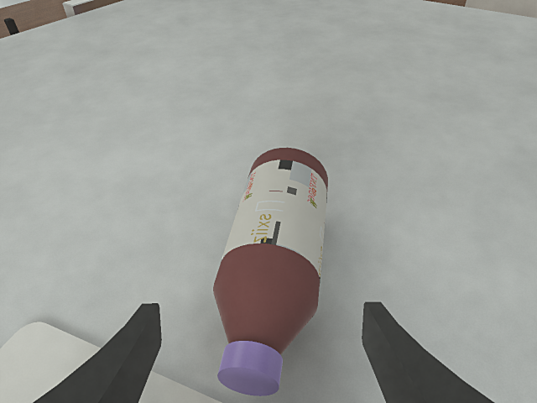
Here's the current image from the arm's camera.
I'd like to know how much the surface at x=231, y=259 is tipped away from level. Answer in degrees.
Approximately 40 deg
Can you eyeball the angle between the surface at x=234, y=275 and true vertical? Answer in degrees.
Approximately 48 deg
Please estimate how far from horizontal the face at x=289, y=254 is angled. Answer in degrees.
Approximately 25 deg
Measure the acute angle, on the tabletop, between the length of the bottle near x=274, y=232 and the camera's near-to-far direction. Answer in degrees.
Approximately 11 deg
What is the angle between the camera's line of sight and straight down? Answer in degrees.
Approximately 48 deg
